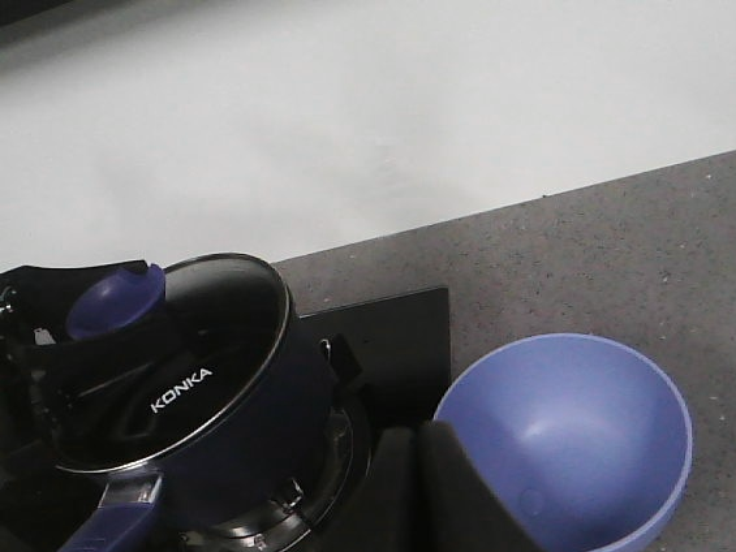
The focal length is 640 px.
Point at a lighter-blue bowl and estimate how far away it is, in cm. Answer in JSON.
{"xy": [571, 423], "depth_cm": 43.1}
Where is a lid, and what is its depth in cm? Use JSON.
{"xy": [132, 367], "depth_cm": 36.7}
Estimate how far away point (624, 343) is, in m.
0.484
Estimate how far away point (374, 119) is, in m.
0.584
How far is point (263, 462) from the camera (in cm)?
38.4
